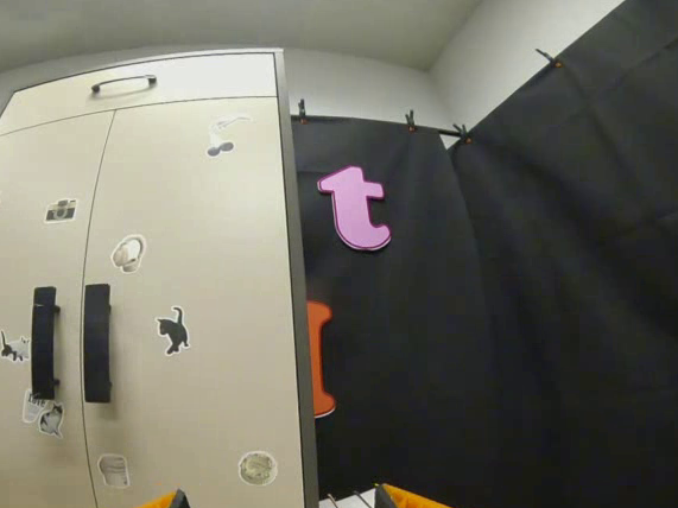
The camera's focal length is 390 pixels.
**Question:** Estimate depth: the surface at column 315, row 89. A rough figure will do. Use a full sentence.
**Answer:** The estimated depth of the surface at column 315, row 89 from the camera is 187 centimeters.

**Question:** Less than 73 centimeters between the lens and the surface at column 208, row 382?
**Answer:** Yes.

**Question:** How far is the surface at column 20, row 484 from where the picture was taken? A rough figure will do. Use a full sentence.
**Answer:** The picture puts the surface at column 20, row 484 at a depth of 26 centimeters.

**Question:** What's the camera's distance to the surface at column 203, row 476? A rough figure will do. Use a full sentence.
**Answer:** The distance from the camera to the surface at column 203, row 476 is 33 centimeters.

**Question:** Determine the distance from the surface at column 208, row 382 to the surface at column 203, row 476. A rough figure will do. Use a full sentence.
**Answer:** The segment joining the surface at column 208, row 382 and the surface at column 203, row 476 has a length of 13 centimeters.

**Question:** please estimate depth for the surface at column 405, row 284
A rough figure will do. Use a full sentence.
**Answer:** The camera depth at the surface at column 405, row 284 is 101 centimeters.

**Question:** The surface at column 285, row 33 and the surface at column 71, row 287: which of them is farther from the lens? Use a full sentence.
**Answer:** When the surface at column 285, row 33 and the surface at column 71, row 287 are compared by camera distance, the farther is the surface at column 285, row 33.

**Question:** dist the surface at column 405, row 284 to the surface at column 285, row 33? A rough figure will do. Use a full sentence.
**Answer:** Going straight from the surface at column 405, row 284 to the surface at column 285, row 33 covers 187 centimeters.

